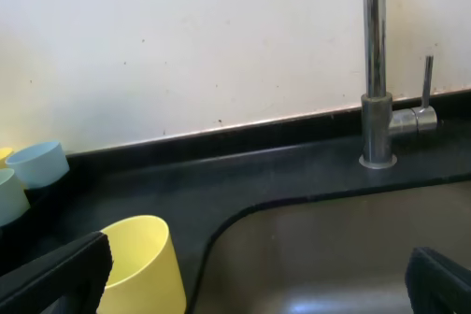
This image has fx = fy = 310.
So if the arm pushes the gripper 30 mm forward, do the fingertips end up past the yellow cup at (144,291) or not? Return a boolean.

False

are the fingers sitting to the right of the yellow cup at (144,291)? Return a boolean.

True

